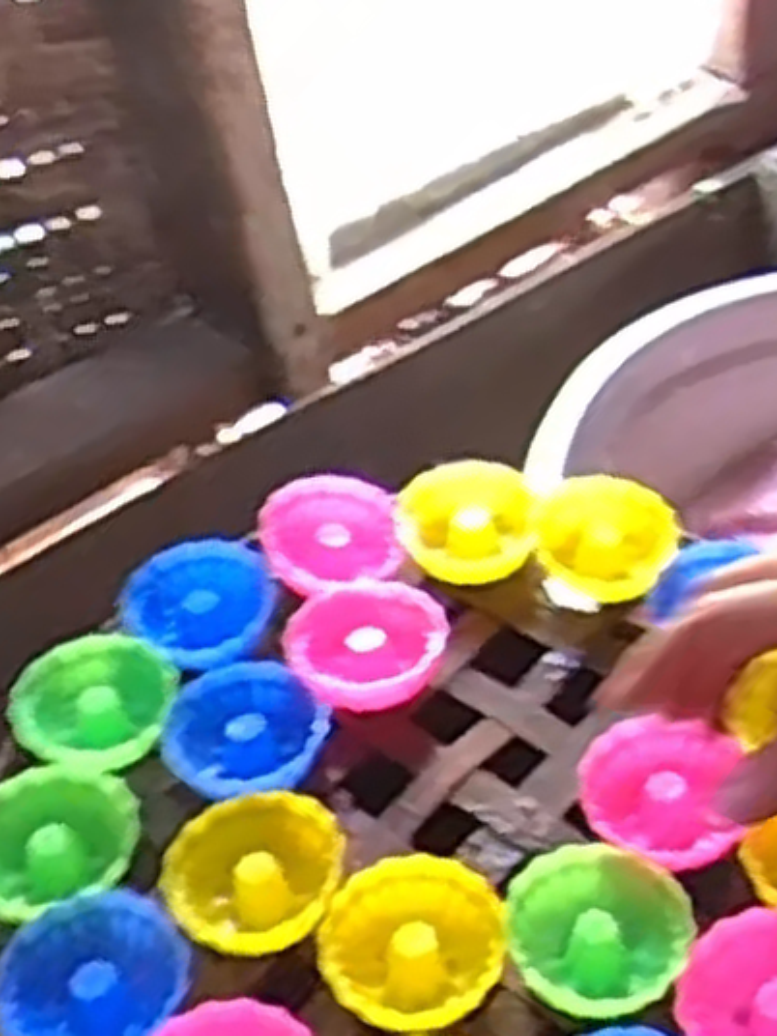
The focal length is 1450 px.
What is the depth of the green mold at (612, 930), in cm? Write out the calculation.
Edge pixels: (506, 930), (697, 930)
True span ≈ 6.5 cm
Span in pixels = 697 - 506 = 191 px
Depth = focal length · true span / span in pixels = 1450 · 6.5 / 191 = 49.3 cm
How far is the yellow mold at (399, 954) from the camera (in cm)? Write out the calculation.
Edge pixels: (314, 943), (506, 943)
True span ≈ 6.6 cm
Span in pixels = 506 - 314 = 192 px
Depth = focal length · true span / span in pixels = 1450 · 6.6 / 192 = 49.8 cm
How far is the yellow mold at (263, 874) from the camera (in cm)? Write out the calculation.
Edge pixels: (160, 870), (344, 870)
True span ≈ 6.7 cm
Span in pixels = 344 - 160 = 184 px
Depth = focal length · true span / span in pixels = 1450 · 6.7 / 184 = 52.8 cm
